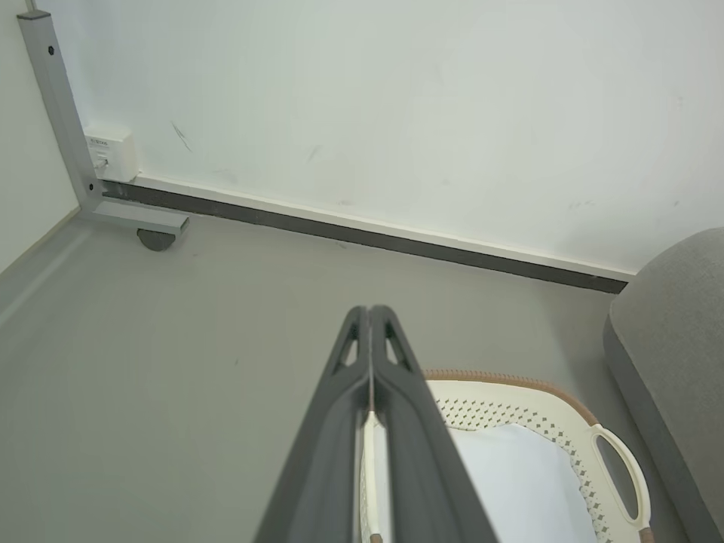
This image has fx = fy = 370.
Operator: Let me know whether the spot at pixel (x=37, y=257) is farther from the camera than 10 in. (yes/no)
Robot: yes
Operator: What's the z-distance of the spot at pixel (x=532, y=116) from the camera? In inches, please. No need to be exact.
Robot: I'd say 27 in.
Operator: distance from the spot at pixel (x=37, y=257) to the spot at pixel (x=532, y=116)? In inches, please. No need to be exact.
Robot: I'd say 36 in.
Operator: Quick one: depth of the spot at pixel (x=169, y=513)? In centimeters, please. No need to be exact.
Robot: It's about 41 cm away.
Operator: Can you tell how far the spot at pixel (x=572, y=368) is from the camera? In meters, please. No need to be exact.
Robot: Maybe 0.70 m.
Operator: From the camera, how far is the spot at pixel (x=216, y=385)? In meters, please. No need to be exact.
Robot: I'd estimate 0.54 m.
